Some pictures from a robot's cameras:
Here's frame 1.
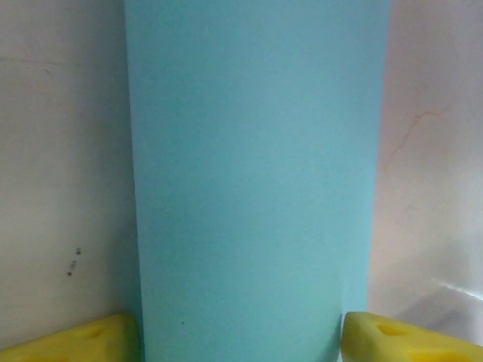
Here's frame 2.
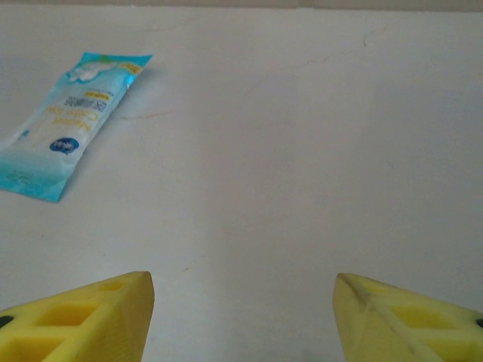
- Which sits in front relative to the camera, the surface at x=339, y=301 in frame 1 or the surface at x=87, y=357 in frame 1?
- the surface at x=87, y=357 in frame 1
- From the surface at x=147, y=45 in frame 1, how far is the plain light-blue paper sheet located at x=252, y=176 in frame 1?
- 33 mm
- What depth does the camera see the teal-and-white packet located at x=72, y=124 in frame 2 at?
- 262 mm
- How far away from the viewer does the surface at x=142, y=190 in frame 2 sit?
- 221 mm
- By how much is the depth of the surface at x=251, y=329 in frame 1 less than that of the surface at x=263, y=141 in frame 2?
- 158 mm
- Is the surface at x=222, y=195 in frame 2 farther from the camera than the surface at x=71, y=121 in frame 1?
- yes
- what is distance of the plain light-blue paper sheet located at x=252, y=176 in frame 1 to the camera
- 77 mm
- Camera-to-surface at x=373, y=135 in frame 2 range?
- 231 mm
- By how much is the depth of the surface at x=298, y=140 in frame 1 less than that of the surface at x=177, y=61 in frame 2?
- 242 mm
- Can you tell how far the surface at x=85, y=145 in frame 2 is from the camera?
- 248 mm
